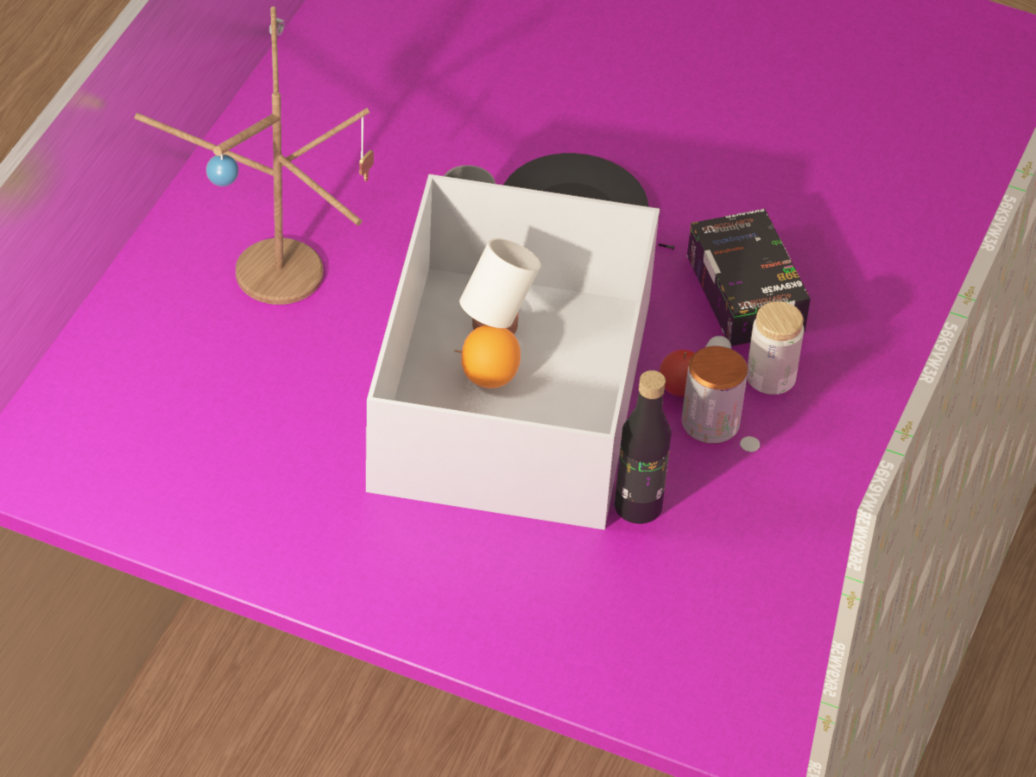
sensor-to-key at x=366, y=164 distance: 13.2 ft.
depth reading for the coin at x=749, y=444: 13.0 ft.
viewer distance to the box at x=743, y=270: 13.3 ft.
the point at x=702, y=358 z distance from camera: 12.8 ft.
the jar at x=775, y=348 camera range: 12.9 ft.
range the point at x=754, y=302 to the box at x=743, y=270: 0.2 ft.
the point at x=102, y=540 distance from lens: 12.5 ft.
range to the point at x=458, y=408: 13.0 ft.
